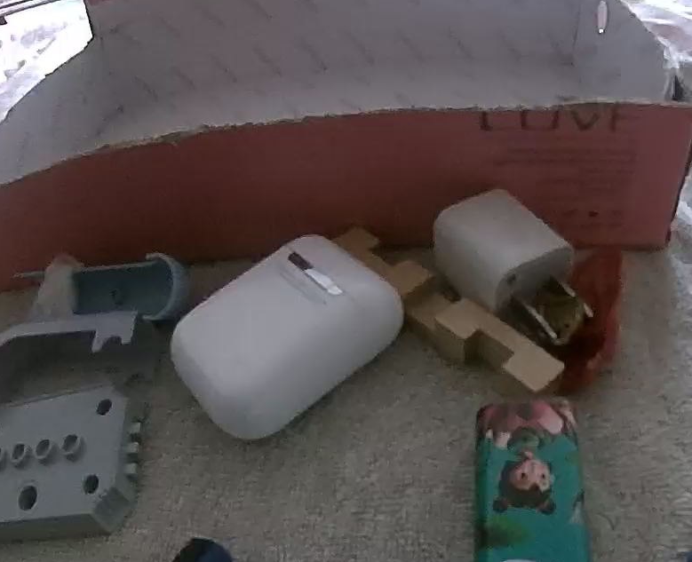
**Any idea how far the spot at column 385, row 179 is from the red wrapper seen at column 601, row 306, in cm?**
Just about 6.7 centimeters.

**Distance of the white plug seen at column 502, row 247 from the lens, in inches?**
Roughly 5.0 inches.

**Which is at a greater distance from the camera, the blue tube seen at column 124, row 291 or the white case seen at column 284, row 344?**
the blue tube

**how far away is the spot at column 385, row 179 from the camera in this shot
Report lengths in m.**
It's about 0.150 meters away.

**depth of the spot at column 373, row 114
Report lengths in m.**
The camera is 0.136 meters from the spot at column 373, row 114.

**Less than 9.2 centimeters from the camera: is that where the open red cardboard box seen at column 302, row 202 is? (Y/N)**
N

